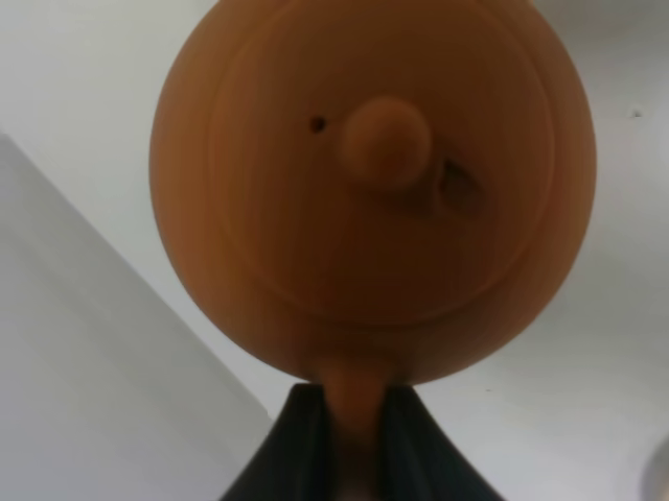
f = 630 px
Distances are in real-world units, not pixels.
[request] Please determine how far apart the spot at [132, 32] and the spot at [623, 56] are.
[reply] 6.8 inches.
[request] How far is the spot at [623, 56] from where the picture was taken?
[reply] 6.2 inches.
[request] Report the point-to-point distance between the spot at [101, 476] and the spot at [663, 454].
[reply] 10.7 inches.
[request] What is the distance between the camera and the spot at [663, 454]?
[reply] 8.7 inches.
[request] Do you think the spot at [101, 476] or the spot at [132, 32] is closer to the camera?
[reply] The spot at [132, 32].
